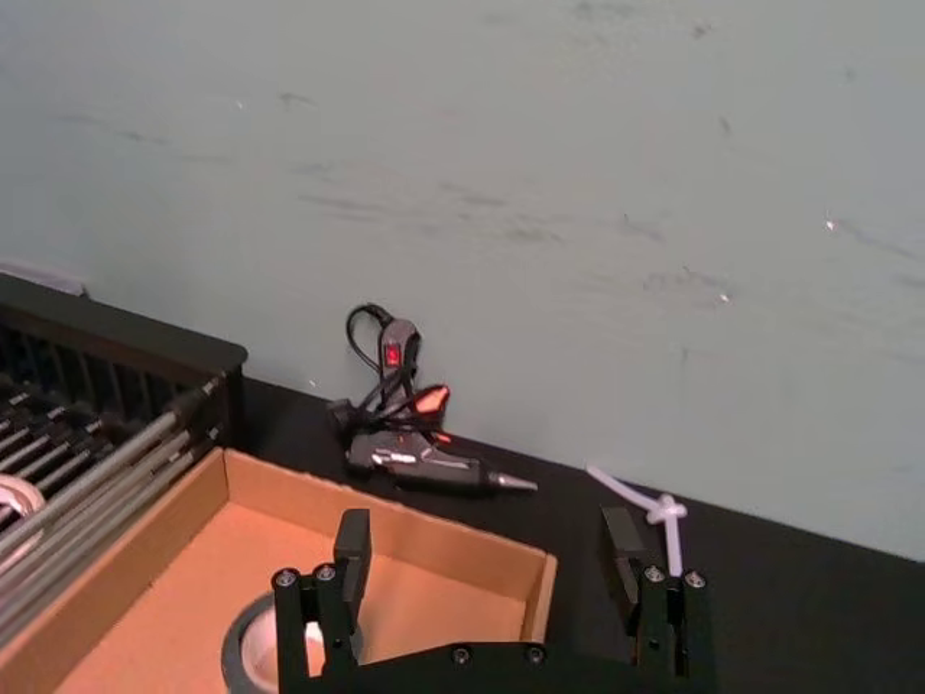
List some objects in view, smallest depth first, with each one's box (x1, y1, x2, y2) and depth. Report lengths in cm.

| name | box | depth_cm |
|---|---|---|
| tape roll | [221, 593, 361, 694] | 24.9 |
| cardboard box | [0, 450, 556, 694] | 27.9 |
| black rack with metal rods | [0, 275, 247, 643] | 36.9 |

